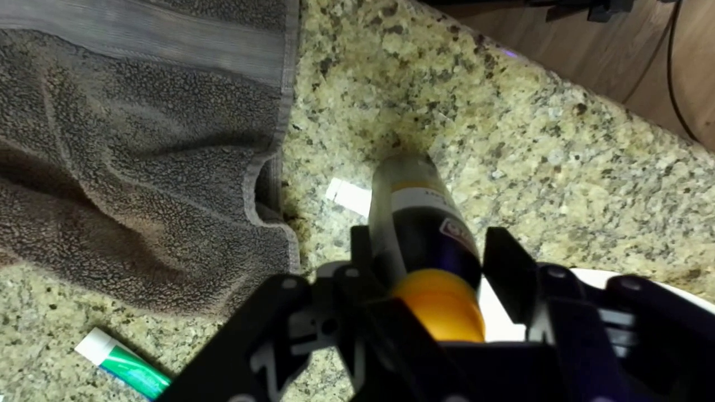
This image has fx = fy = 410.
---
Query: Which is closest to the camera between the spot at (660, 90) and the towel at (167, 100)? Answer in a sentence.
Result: From the camera's viewpoint, the closer of the spot at (660, 90) and the towel at (167, 100) is the towel at (167, 100).
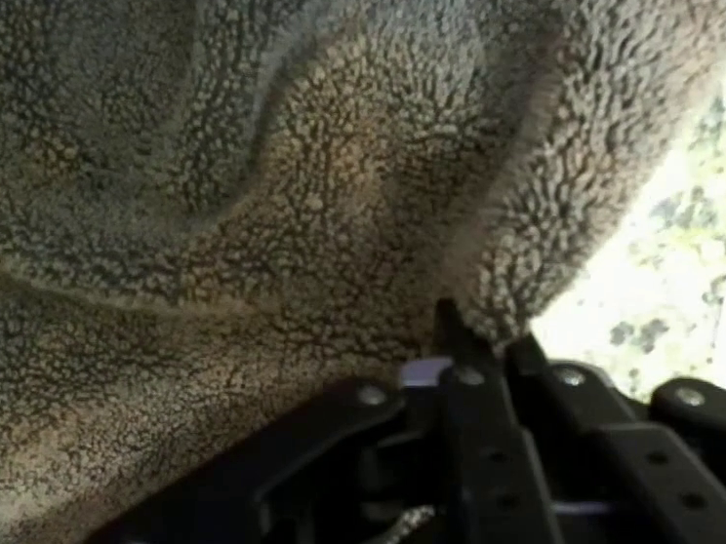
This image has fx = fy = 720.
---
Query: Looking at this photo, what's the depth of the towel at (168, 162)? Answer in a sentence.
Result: Seen from the camera, the towel at (168, 162) lies at a depth of 6.9 inches.
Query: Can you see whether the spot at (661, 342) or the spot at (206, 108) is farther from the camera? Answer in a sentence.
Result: Between the spot at (661, 342) and the spot at (206, 108), the object deeper in the scene is the spot at (661, 342).
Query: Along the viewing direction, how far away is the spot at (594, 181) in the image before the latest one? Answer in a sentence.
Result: In camera coordinates, the spot at (594, 181) in the image before the latest one has a depth of 11.8 inches.
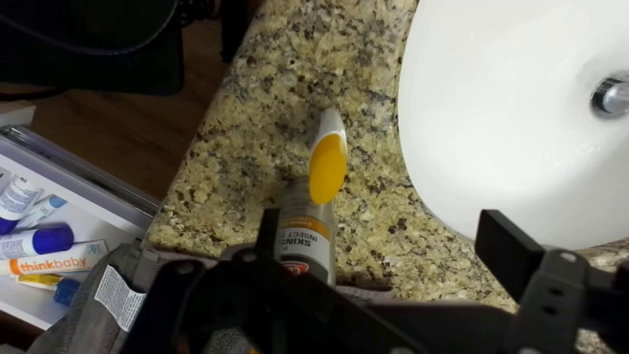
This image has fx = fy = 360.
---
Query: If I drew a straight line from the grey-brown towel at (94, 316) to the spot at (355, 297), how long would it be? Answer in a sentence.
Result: The distance separating the grey-brown towel at (94, 316) and the spot at (355, 297) is roughly 11.2 inches.
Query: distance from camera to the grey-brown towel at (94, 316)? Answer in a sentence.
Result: In this image, the depth of the grey-brown towel at (94, 316) is roughly 15.5 inches.
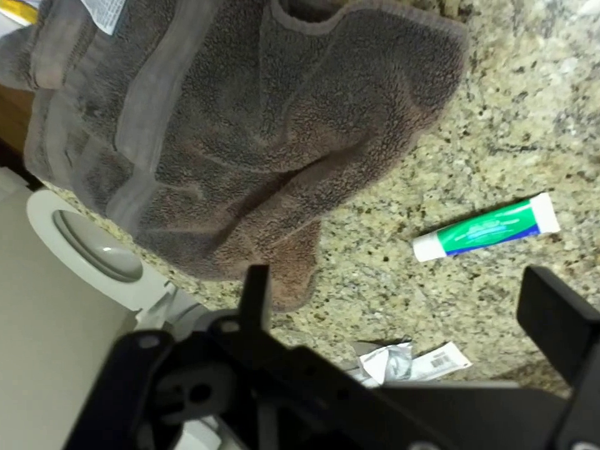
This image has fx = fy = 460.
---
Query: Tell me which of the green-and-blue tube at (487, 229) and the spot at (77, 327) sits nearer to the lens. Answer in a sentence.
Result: Depth-wise, of the green-and-blue tube at (487, 229) and the spot at (77, 327), the nearer is the green-and-blue tube at (487, 229).
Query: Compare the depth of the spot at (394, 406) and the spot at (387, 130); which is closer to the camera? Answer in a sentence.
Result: Of the spot at (394, 406) and the spot at (387, 130), the shallower in depth is the spot at (394, 406).
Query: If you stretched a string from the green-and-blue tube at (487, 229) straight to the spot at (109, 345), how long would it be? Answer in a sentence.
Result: From the green-and-blue tube at (487, 229) to the spot at (109, 345) it is 53.6 inches.
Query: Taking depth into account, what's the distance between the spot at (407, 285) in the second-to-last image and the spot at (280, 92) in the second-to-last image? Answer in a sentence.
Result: The segment joining the spot at (407, 285) in the second-to-last image and the spot at (280, 92) in the second-to-last image has a length of 9.3 inches.
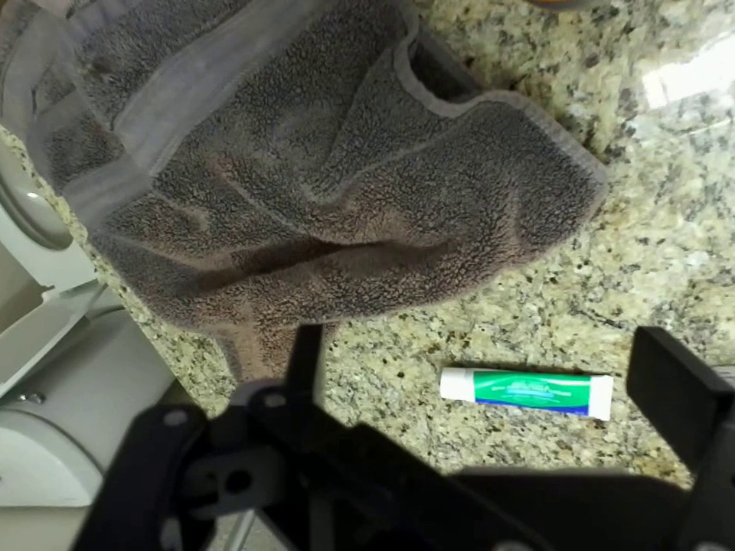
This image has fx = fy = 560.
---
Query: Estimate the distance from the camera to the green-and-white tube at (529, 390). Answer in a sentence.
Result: The estimated depth of the green-and-white tube at (529, 390) from the camera is 15.8 inches.
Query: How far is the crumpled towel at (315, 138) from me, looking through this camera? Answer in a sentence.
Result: In camera coordinates, the crumpled towel at (315, 138) has a depth of 13.5 inches.
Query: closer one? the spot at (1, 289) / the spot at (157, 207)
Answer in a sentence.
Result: The nearer to the camera, of the spot at (1, 289) and the spot at (157, 207), is the spot at (157, 207).
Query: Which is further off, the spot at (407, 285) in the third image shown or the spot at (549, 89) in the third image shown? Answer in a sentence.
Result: Between the spot at (549, 89) in the third image shown and the spot at (407, 285) in the third image shown, the one that lies farther from the camera is the spot at (407, 285) in the third image shown.
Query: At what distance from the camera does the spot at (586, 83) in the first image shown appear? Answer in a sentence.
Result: The range from the camera to the spot at (586, 83) in the first image shown is 45.1 inches.
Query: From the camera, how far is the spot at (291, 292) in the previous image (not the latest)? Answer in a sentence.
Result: The distance from the camera to the spot at (291, 292) in the previous image (not the latest) is 17.5 inches.
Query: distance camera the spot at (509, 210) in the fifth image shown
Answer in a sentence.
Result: From where the picture was taken, the spot at (509, 210) in the fifth image shown is about 12.5 inches away.
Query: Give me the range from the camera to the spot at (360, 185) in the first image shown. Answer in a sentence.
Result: The estimated depth of the spot at (360, 185) in the first image shown from the camera is 12.4 inches.
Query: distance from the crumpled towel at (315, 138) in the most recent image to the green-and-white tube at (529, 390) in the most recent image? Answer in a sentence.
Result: Measured in 3D, the distance from the crumpled towel at (315, 138) in the most recent image to the green-and-white tube at (529, 390) in the most recent image is 9.1 inches.
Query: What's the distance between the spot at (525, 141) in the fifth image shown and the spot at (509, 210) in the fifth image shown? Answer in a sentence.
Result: Going straight from the spot at (525, 141) in the fifth image shown to the spot at (509, 210) in the fifth image shown covers 1.5 inches.
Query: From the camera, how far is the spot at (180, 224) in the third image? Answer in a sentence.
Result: The spot at (180, 224) in the third image lies at roughly 14.4 inches from the camera.
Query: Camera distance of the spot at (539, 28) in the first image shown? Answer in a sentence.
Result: Looking through the camera, the spot at (539, 28) in the first image shown is about 43.9 inches away.
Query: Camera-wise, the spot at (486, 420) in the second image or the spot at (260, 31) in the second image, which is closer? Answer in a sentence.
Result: For the spot at (486, 420) in the second image versus the spot at (260, 31) in the second image, closer to the camera is the spot at (486, 420) in the second image.
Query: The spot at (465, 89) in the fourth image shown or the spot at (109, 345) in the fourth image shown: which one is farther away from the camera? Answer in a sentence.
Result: Comparing the spot at (465, 89) in the fourth image shown with the spot at (109, 345) in the fourth image shown, the object at greater depth is the spot at (109, 345) in the fourth image shown.
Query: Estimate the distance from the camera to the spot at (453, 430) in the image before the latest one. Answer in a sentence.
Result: The photo places the spot at (453, 430) in the image before the latest one at a depth of 3.3 inches.
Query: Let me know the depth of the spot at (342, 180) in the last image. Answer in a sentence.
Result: The depth of the spot at (342, 180) in the last image is 13.4 inches.
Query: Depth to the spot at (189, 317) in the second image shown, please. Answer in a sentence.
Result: The spot at (189, 317) in the second image shown has a depth from the camera of 7.2 inches.
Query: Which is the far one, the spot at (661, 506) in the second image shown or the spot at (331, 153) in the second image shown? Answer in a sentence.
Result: Of the spot at (661, 506) in the second image shown and the spot at (331, 153) in the second image shown, the more distant from the viewpoint is the spot at (331, 153) in the second image shown.
